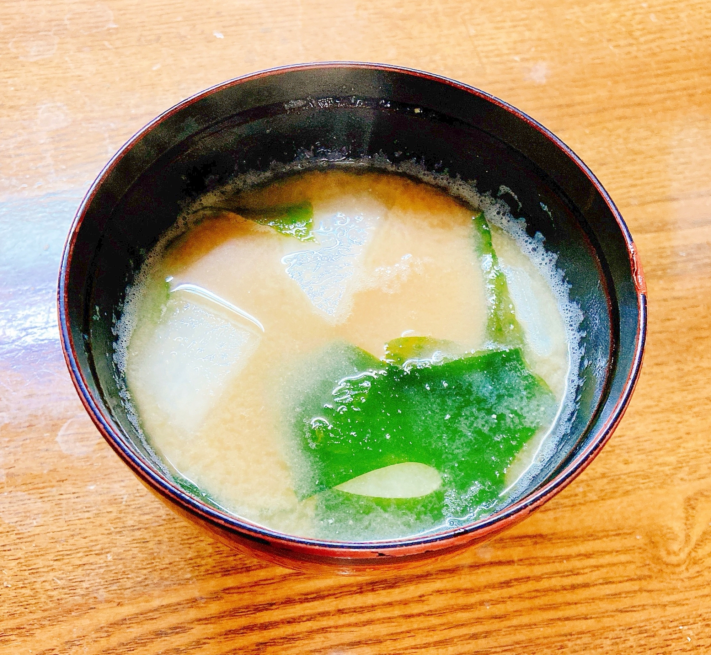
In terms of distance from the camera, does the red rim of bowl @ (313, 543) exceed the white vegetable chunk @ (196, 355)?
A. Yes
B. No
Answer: B
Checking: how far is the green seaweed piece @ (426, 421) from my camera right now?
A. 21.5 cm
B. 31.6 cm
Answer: A
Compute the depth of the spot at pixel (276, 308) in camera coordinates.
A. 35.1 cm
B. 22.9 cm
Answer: B
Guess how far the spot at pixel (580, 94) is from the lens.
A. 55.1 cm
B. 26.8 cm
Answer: B
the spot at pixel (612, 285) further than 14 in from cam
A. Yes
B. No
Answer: B
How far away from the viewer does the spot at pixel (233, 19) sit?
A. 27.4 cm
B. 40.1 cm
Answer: A
